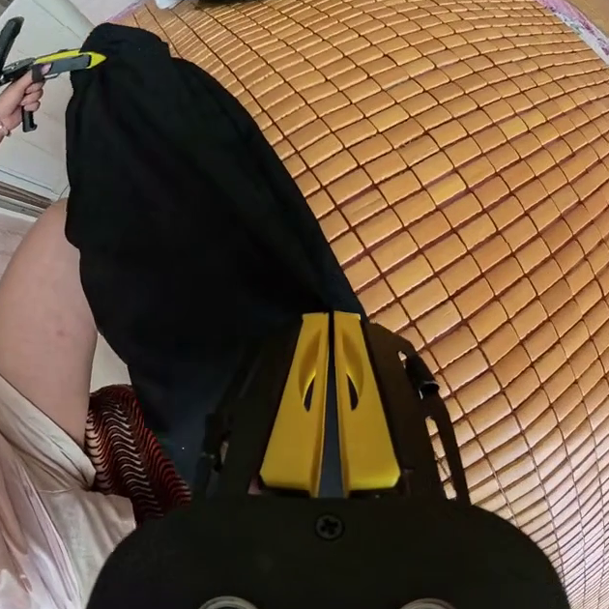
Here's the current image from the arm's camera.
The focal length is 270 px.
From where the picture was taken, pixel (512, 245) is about 6.5 inches away.
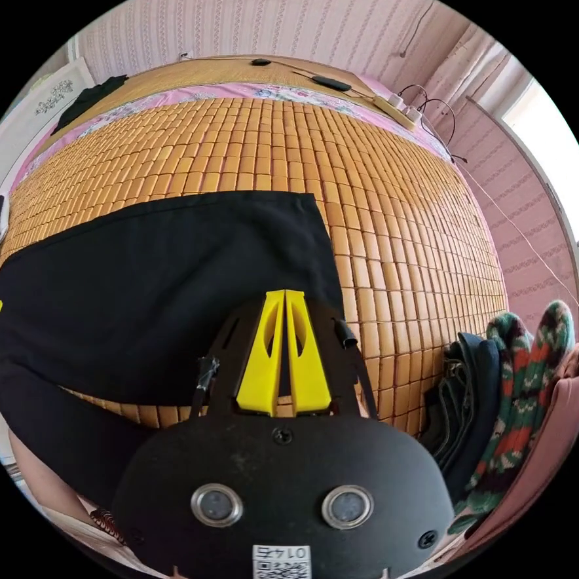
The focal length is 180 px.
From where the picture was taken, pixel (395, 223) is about 9.1 inches away.
